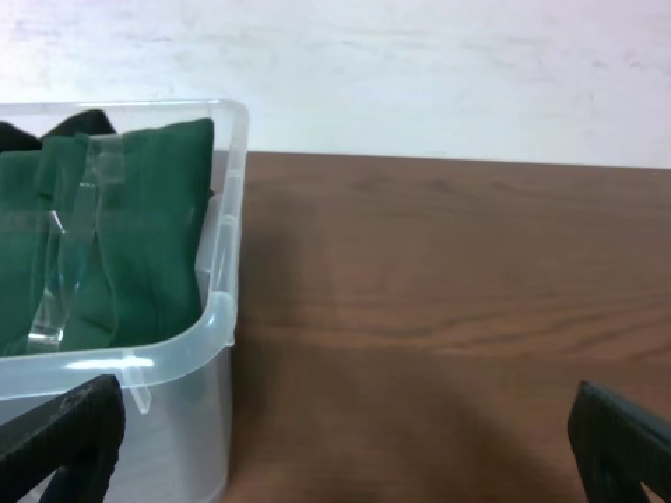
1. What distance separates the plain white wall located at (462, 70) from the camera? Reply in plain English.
541 millimetres.
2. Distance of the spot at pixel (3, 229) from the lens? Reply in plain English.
Looks like 223 millimetres.
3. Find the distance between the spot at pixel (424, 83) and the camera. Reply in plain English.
Around 551 millimetres.
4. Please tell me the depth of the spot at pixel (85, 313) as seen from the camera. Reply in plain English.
It's roughly 196 millimetres from the lens.
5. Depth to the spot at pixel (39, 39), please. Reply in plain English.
Depth: 544 millimetres.
